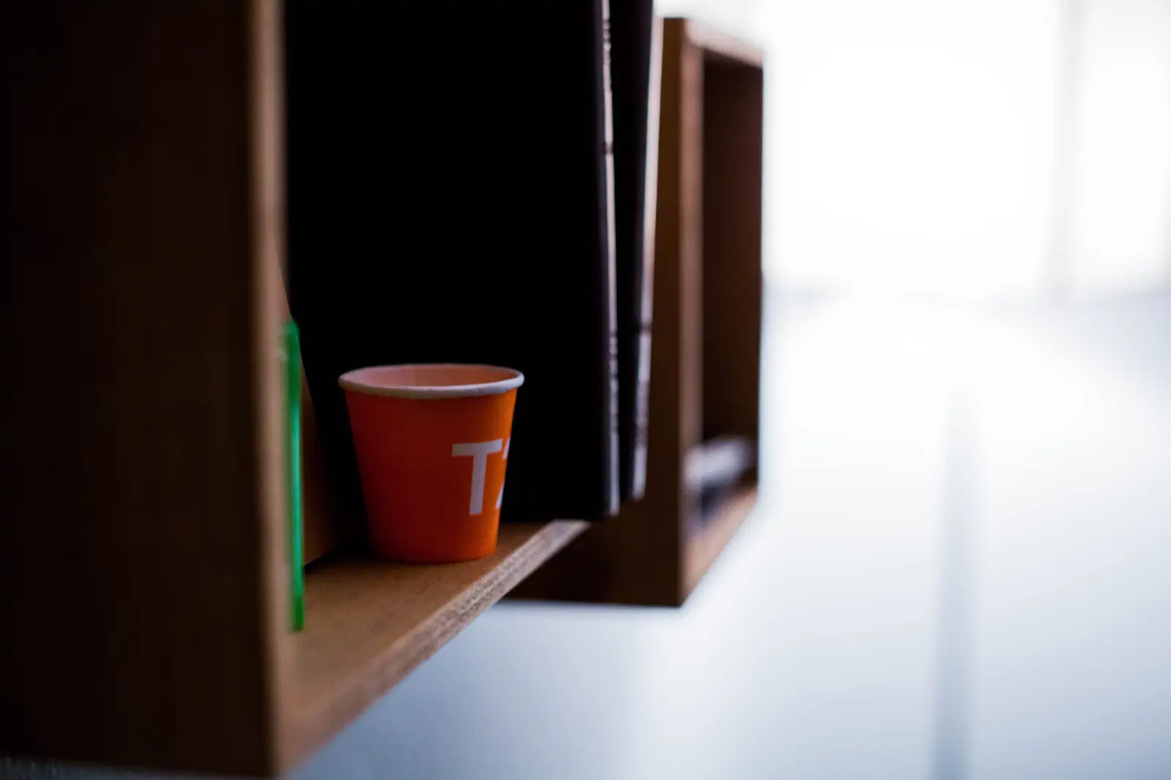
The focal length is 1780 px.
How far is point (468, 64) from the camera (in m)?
0.634
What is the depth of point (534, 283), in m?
0.642
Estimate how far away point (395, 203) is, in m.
0.642
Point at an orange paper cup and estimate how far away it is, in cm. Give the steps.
Location: (431, 457)
Edge pixels: (429, 366), (436, 563)
Size in pixels = sqrt((436 - 429)^2 + (563 - 366)^2) = 197 px
True size ≈ 6.5 cm
Depth = focal length * true size / size in pixels = 1780 * 6.5 / 197 = 58.7 cm
